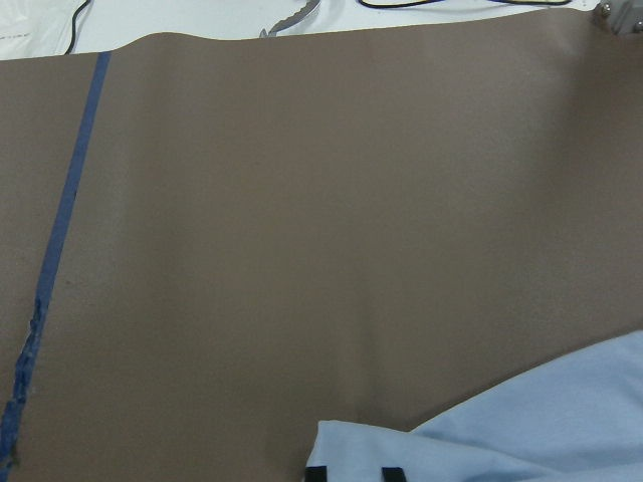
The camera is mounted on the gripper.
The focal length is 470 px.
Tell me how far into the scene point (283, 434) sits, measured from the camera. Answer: 8.8 inches
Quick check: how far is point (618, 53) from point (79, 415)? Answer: 15.8 inches
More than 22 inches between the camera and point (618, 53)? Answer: No
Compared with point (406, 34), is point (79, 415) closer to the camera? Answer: Yes
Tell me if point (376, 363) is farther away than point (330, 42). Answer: No
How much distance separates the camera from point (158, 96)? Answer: 13.0 inches
